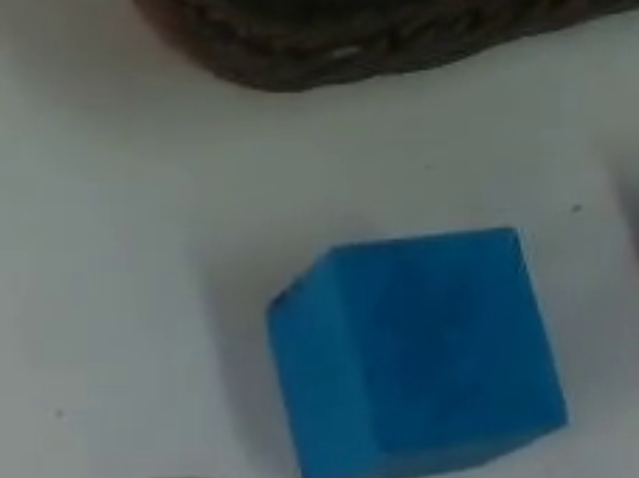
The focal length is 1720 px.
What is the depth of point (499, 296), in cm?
40.1
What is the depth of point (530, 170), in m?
0.479
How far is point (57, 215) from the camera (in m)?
0.427
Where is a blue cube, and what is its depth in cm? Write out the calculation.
Location: (415, 361)
Opposite edges: (281, 386), (544, 323)
Span in the image = √((544 − 281)² + (386 − 323)²) = 270 px
True span ≈ 6.6 cm
Distance from the camera = focal length × true span / span in the image = 1720 × 6.6 / 270 = 42.0 cm
